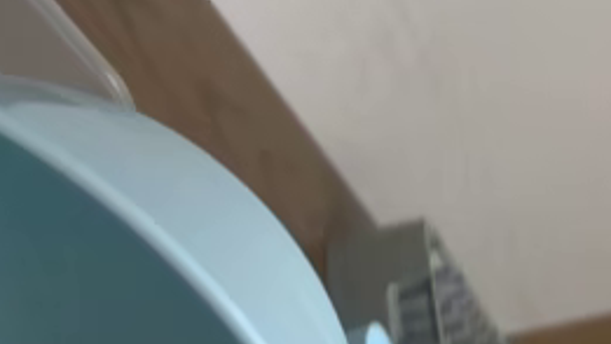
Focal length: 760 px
Is the camera more than 68 inches away from point (x=527, y=298)? (Y/N)
Answer: N
What's the length of the vector from point (x=544, y=108) to point (x=527, y=298)?
Answer: 19 inches
Please give distance of point (x=136, y=76) from point (x=476, y=281).
Answer: 29 inches
I'd like the distance from the camera to point (x=476, y=281).
Answer: 43 inches
Along the viewing direction, how far away is point (x=544, y=108)?
Answer: 30 inches
what depth is point (x=136, y=76) at
Answer: 19 inches
